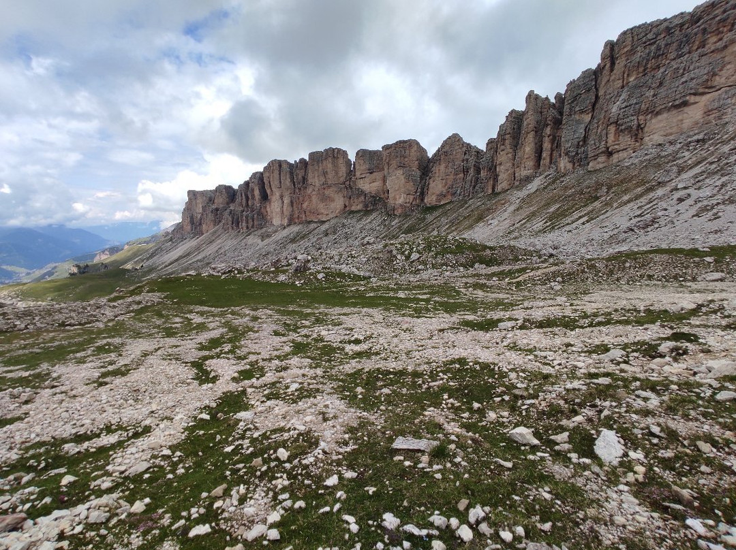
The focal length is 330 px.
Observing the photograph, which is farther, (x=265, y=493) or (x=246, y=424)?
(x=246, y=424)

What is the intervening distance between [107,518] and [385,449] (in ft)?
21.4

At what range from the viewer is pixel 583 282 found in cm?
3772

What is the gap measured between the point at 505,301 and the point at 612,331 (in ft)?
49.6

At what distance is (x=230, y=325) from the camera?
33656 mm

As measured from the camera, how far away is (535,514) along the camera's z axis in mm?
6203

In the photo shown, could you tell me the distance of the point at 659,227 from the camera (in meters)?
57.2

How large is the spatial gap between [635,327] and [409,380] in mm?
12115

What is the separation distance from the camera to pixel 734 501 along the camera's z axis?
5895mm

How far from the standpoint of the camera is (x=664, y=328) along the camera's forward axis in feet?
51.5

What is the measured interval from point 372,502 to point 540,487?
353cm

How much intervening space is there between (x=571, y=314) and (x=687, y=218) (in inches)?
2142

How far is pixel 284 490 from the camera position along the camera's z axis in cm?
776

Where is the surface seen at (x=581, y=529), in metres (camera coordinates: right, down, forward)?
(3.74, 4.45, 5.76)

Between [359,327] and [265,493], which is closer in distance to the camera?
[265,493]

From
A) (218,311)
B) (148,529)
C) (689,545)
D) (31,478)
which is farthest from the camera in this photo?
(218,311)

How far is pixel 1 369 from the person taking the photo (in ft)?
71.7

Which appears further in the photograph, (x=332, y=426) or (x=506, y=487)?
(x=332, y=426)

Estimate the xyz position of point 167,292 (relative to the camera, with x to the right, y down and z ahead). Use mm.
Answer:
(-36064, 3133, 59406)

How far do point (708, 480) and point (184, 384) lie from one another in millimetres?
19156

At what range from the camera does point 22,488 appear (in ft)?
29.1

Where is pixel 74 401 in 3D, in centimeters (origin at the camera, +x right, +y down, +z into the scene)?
(-1371, 594, 1540)

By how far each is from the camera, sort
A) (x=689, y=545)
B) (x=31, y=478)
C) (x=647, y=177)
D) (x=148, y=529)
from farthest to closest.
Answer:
(x=647, y=177) > (x=31, y=478) > (x=148, y=529) > (x=689, y=545)
